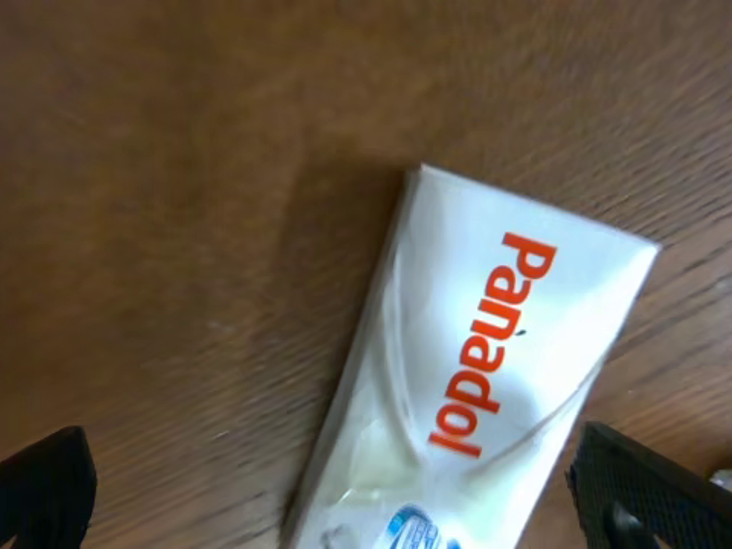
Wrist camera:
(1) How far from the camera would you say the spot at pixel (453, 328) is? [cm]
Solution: It's about 10.4 cm away.
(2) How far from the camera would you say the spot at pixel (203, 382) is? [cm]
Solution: It's about 14.2 cm away.
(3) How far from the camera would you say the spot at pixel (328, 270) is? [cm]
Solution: It's about 13.4 cm away.
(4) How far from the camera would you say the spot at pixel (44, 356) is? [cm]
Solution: It's about 14.3 cm away.
